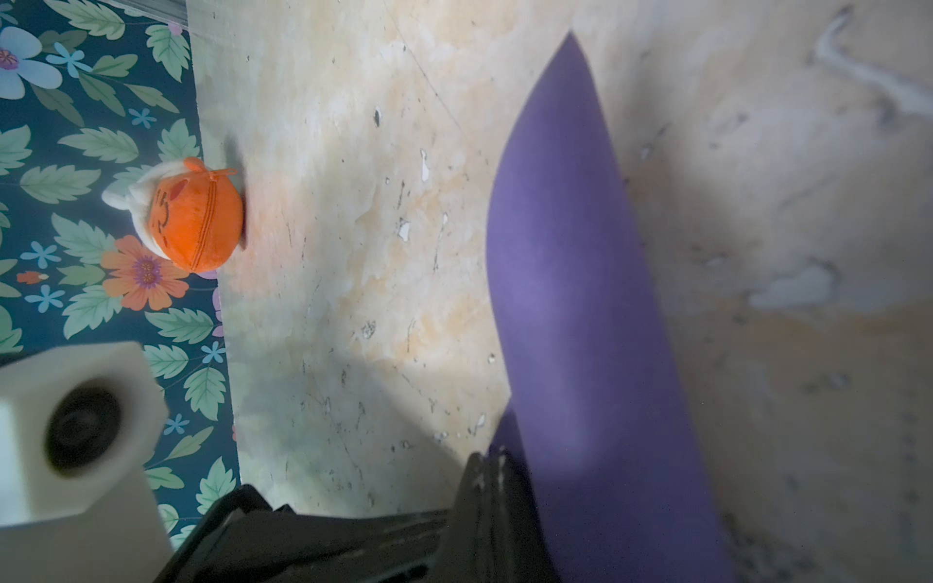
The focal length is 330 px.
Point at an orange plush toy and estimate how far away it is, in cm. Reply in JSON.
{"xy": [182, 203], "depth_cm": 26.9}
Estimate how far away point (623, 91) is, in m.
0.07
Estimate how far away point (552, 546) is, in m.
0.06
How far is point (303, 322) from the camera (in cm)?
21.7
